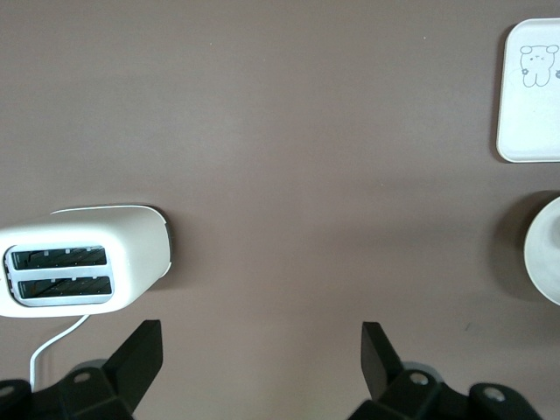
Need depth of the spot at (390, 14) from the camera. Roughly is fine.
Approximately 54 cm.
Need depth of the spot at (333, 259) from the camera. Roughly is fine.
Approximately 61 cm.
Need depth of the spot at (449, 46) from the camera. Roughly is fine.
Approximately 55 cm.
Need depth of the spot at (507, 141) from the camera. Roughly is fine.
Approximately 57 cm.
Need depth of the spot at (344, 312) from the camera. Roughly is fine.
Approximately 63 cm.
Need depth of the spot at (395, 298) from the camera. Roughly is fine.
Approximately 62 cm.
